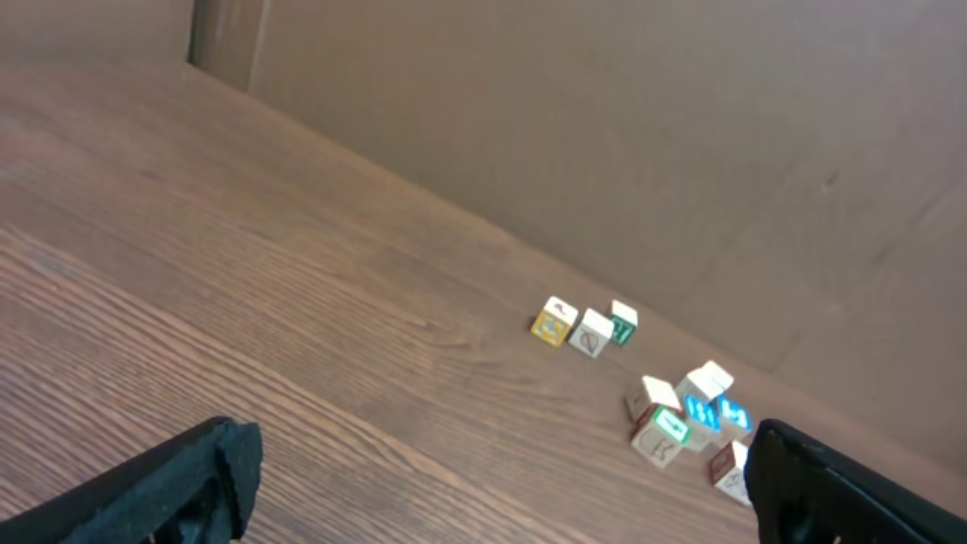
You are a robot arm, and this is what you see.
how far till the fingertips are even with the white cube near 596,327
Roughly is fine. That'd be 32 centimeters.
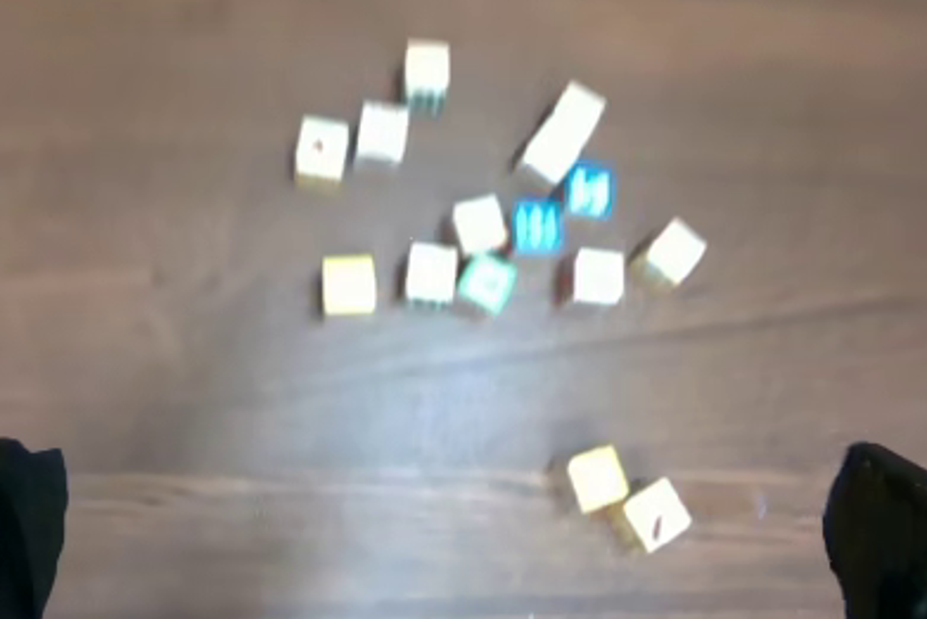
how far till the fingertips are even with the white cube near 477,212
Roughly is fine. That'd be 38 centimeters.
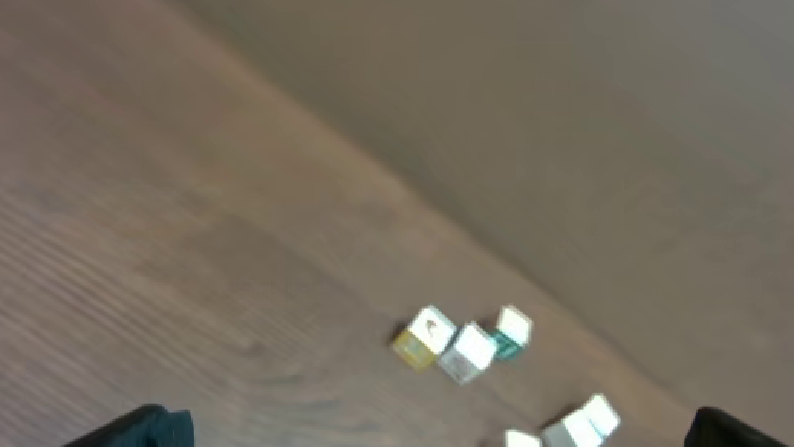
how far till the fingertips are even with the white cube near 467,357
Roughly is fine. That'd be 25 centimeters.
